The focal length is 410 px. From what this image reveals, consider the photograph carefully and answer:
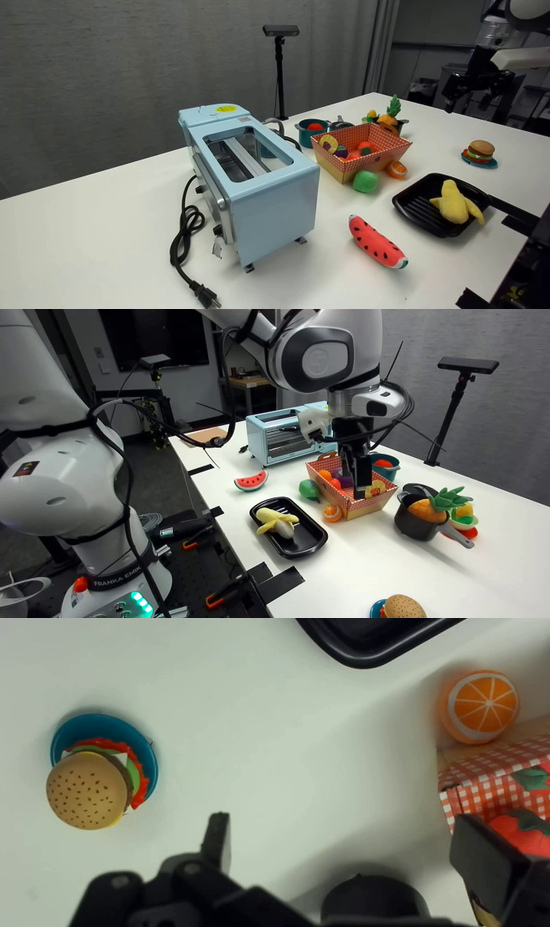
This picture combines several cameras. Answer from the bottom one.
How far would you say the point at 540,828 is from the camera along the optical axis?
353 mm

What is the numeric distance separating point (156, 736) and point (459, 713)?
0.257 m

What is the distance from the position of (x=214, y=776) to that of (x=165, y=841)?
0.092 meters

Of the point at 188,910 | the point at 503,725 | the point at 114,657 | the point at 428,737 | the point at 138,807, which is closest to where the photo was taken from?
the point at 188,910

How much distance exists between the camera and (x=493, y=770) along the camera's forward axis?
278 millimetres

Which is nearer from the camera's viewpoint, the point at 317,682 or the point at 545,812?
the point at 317,682

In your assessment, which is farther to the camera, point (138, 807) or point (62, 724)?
point (138, 807)

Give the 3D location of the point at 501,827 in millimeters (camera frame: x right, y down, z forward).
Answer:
(197, 48, 367)

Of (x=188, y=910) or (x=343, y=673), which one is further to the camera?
(x=343, y=673)

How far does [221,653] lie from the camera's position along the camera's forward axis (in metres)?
0.341

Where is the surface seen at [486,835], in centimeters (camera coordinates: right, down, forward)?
(7.0, 2.1, 13.9)

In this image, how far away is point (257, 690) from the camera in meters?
0.354

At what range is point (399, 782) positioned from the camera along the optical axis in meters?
0.391

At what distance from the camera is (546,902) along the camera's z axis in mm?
96

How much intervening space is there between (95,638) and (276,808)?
0.725 ft

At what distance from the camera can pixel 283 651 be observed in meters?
0.340

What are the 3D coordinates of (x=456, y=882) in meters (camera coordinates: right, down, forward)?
(0.190, 0.116, 0.440)

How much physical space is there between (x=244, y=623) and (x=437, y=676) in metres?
0.166

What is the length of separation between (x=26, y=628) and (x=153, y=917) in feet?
1.056

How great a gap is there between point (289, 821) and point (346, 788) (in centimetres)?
6.4

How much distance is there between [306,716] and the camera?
1.194ft

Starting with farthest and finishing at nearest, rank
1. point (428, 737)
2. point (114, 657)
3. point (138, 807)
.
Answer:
point (138, 807)
point (428, 737)
point (114, 657)

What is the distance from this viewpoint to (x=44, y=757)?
38.1cm
